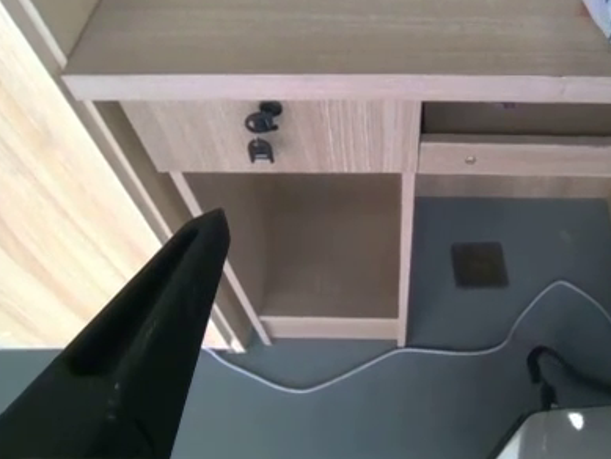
Estimate the camera's range to the point at (390,444).
A. 605 mm B. 931 mm C. 392 mm D. 1434 mm
B
Please compute the straight-line distance between the point at (368,253) and the point at (338,246).
A. 135 mm B. 62 mm
B
Checking: how far is the point at (338,246) from my camera right now?
A. 692 mm B. 1031 mm C. 465 mm
B
